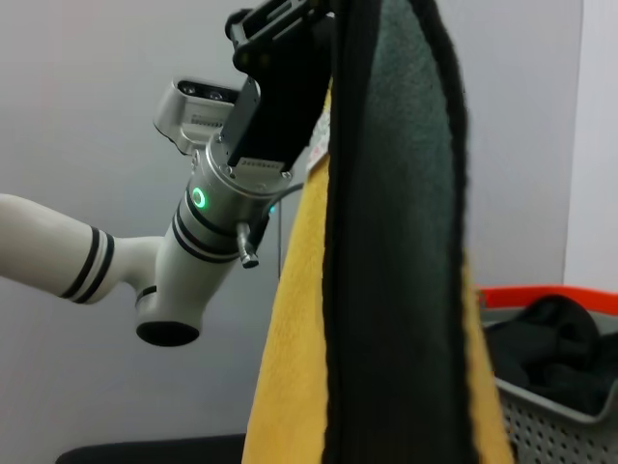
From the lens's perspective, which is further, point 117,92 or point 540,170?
point 540,170

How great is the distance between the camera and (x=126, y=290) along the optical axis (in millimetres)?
686

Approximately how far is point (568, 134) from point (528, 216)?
0.391 feet

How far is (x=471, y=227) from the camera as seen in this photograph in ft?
2.508

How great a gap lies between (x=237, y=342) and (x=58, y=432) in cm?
22.5

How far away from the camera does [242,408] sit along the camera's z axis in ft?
2.375

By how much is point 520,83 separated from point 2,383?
72.2 centimetres

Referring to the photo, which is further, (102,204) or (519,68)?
(519,68)

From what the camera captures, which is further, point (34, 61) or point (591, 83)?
point (591, 83)

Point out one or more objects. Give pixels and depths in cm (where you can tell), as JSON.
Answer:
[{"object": "storage box", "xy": [550, 417], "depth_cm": 40.3}, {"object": "towel", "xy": [406, 243]}]

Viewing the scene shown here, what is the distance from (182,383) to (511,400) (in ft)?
1.350

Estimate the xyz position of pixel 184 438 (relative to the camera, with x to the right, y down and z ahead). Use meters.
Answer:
(-0.156, 0.243, 0.705)

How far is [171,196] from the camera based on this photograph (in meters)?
0.683

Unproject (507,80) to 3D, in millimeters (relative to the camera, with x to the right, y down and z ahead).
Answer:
(246, -198, 757)

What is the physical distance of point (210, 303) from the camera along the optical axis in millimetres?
706

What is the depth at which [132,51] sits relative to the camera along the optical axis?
2.168 ft

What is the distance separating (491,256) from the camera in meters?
0.775

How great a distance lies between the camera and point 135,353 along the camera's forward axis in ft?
2.272
